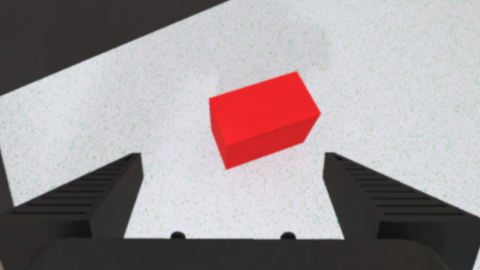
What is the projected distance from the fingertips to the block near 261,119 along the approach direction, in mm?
95 mm.

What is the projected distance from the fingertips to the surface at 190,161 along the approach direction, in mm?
124 mm.

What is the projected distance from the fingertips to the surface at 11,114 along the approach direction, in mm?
158 mm.

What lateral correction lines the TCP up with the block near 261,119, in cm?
2.5 cm to the right.

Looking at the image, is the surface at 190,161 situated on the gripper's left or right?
Left.

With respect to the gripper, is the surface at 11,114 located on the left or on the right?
Left.

